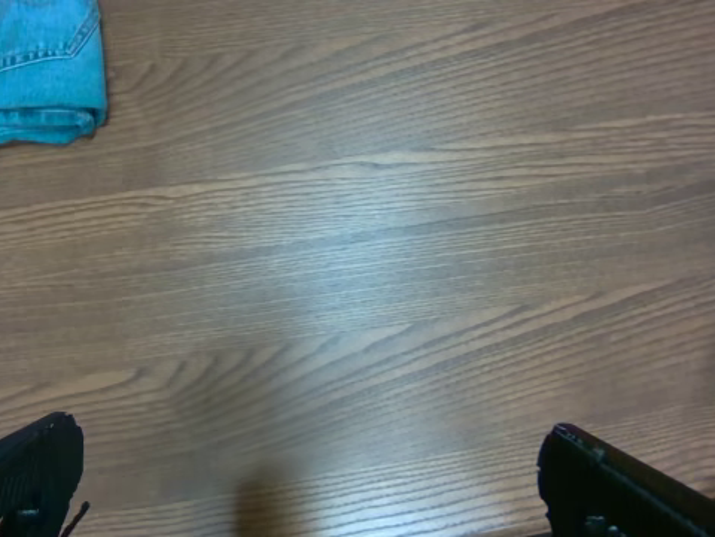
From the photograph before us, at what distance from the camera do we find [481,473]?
0.450 meters

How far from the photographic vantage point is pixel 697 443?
48.0 cm

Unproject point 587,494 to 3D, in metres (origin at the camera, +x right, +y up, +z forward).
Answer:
(0.038, -0.038, 0.084)

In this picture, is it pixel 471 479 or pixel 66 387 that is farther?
pixel 471 479

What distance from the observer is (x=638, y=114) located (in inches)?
19.97

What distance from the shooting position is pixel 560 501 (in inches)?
3.61

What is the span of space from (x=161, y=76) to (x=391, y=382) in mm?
361

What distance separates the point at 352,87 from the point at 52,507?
449 mm

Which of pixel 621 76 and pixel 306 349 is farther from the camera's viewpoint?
pixel 621 76

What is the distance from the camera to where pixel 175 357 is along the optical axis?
1.388ft

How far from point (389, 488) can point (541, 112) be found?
38.7 cm

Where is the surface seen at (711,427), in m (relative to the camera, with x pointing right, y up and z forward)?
(0.332, -0.150, 0.484)

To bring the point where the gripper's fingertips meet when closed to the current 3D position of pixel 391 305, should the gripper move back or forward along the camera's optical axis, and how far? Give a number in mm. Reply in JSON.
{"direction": "forward", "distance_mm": 360}

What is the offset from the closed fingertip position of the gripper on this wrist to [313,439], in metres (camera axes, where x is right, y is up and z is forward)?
(-0.031, -0.120, 0.338)

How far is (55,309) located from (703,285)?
0.613 meters

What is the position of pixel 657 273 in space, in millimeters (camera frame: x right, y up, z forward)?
(289, -5, 492)

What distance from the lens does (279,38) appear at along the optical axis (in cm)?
46.7

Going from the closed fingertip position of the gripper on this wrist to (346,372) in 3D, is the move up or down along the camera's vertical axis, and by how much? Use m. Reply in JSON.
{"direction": "down", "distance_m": 0.061}

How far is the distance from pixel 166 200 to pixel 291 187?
0.117 metres

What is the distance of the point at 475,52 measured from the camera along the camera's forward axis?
19.36 inches

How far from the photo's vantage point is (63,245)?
419mm

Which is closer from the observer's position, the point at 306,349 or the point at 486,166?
the point at 306,349

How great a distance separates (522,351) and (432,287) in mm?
103

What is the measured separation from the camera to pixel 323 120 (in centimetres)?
46.4

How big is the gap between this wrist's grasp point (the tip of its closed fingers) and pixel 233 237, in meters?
0.367
